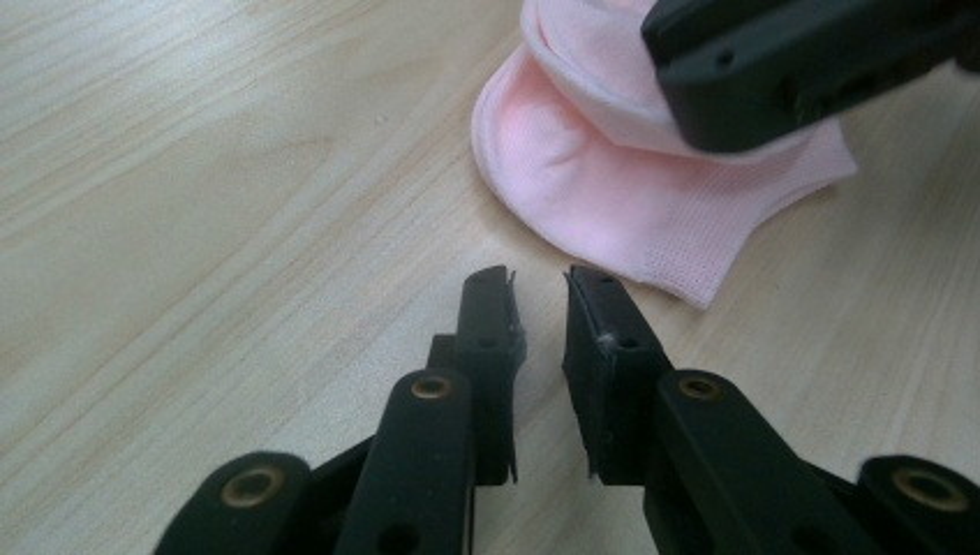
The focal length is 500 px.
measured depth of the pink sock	13 cm.
